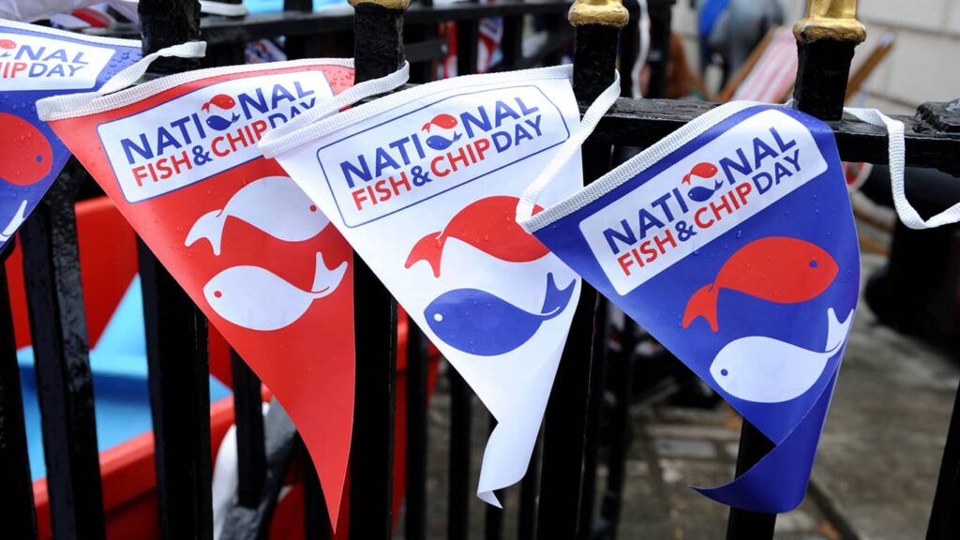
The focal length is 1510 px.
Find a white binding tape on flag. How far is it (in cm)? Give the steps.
Location: (387, 103)
Opposite edges: (261, 141), (571, 66)
Size in the image = √((571 - 261)² + (141 - 66)²) = 319 px
Physical size ≈ 18.8 cm
Distance = focal length × physical size / size in the image = 1510 × 18.8 / 319 = 89.0 cm
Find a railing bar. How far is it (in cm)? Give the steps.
Location: (583, 323)
Opposite edges: (560, 535), (598, 24)
Size in the image = √((598 - 560)² + (535 - 24)²) = 512 px
Physical size ≈ 32.3 cm
Distance = focal length × physical size / size in the image = 1510 × 32.3 / 512 = 95.3 cm
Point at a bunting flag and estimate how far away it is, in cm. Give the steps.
Location: (235, 228)
Opposite edges: (147, 59), (335, 519)
Size in the image = √((335 - 147)² + (519 - 59)²) = 497 px
Physical size ≈ 30.3 cm
Distance = focal length × physical size / size in the image = 1510 × 30.3 / 497 = 92.1 cm
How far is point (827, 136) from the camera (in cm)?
86.0
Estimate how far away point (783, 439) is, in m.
0.86
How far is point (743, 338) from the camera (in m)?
0.87
